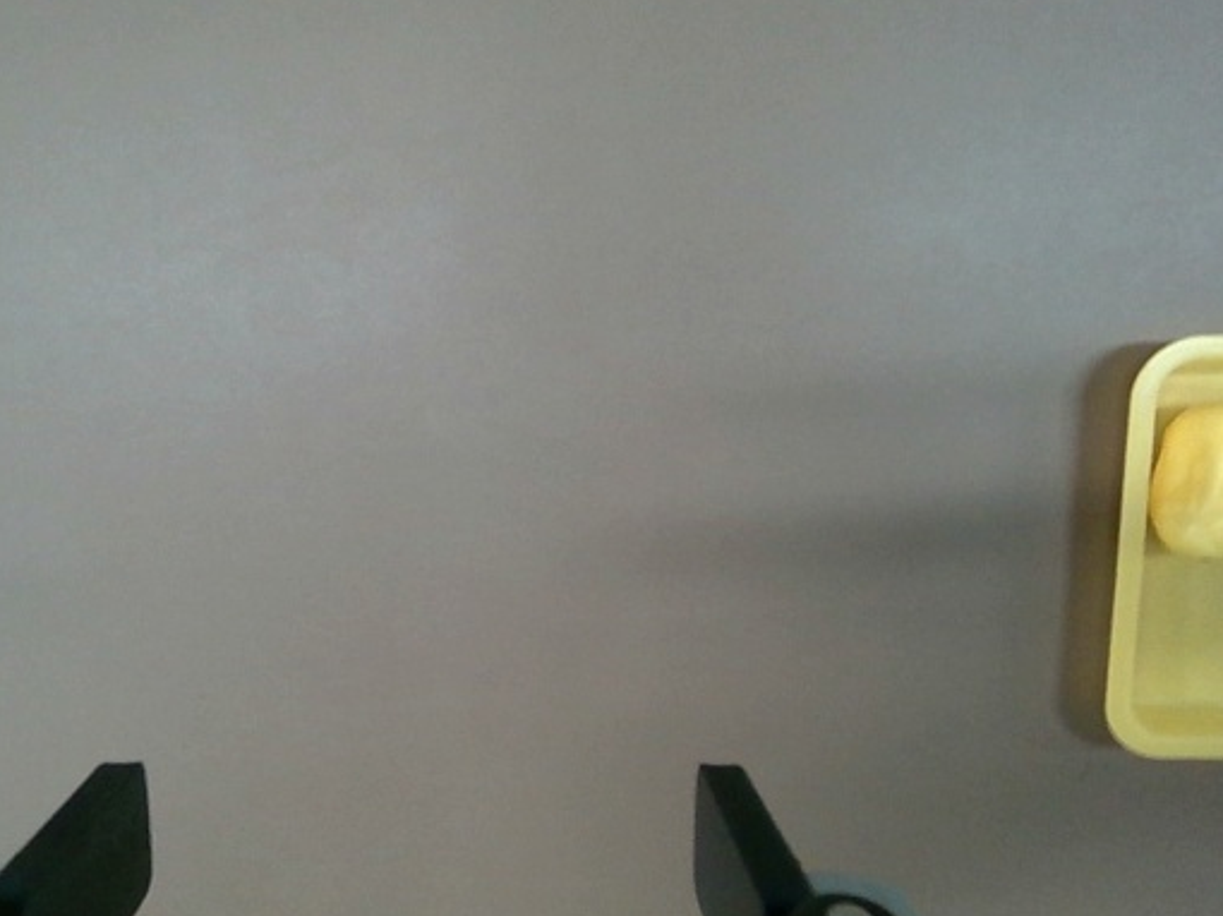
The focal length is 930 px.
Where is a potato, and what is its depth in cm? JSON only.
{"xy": [1200, 483], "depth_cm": 53.8}
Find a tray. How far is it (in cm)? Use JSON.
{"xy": [1147, 718], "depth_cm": 58.7}
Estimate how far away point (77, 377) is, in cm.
62.6
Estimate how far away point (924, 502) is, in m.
0.585
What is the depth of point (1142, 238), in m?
0.552
